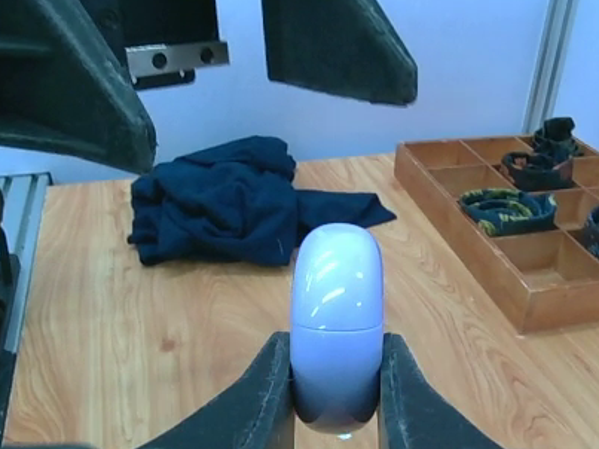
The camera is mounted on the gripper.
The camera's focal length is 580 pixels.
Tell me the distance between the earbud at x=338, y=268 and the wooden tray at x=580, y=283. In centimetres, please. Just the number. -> 44
